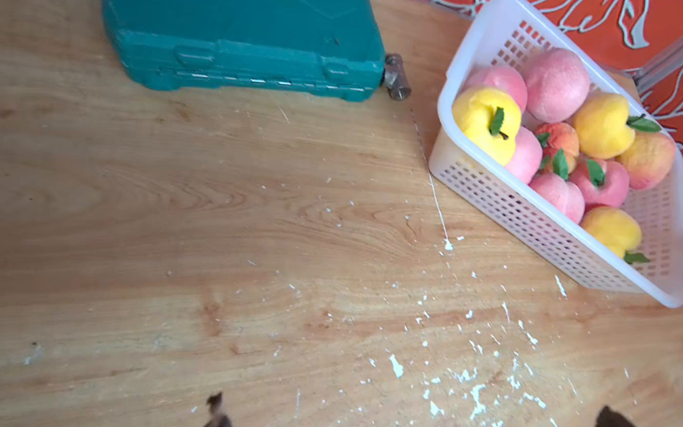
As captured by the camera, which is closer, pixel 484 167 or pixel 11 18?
pixel 484 167

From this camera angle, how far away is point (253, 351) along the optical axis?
29.2cm

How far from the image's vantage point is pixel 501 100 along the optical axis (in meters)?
0.312

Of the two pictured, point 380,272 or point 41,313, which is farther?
point 380,272

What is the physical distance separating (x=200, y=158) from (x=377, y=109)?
200 mm

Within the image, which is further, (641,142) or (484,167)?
(641,142)

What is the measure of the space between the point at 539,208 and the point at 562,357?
0.195m

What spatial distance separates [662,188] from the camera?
405 millimetres

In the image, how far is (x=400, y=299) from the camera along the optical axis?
13.40 inches

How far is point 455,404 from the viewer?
314 millimetres

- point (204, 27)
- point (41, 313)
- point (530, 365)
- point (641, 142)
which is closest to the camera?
point (41, 313)

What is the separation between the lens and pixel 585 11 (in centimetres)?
56.7

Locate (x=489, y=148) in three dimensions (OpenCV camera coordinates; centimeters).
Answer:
(14.7, -6.0, 32.4)

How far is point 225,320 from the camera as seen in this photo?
29.5 cm

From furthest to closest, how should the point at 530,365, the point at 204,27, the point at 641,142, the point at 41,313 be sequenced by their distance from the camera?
1. the point at 641,142
2. the point at 530,365
3. the point at 204,27
4. the point at 41,313

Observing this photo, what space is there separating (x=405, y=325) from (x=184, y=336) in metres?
0.188

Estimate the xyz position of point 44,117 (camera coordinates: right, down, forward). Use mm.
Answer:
(-225, -68, 320)

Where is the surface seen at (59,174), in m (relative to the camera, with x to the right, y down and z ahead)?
(-0.208, -0.026, 0.306)

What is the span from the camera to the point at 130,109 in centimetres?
34.1

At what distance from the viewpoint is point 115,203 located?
309 millimetres

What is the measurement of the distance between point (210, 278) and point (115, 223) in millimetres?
79

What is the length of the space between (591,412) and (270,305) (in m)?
0.383

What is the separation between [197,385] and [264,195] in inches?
6.19
